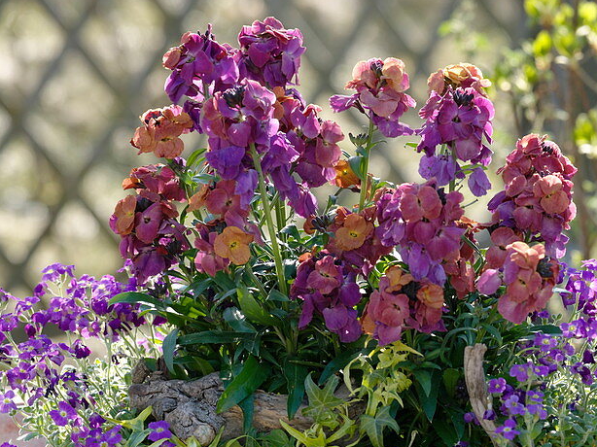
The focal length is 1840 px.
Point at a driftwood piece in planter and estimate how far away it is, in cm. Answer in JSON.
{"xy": [202, 407], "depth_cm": 136.4}
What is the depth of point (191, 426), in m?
1.35
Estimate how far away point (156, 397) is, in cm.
137.6
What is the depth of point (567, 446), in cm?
133.9
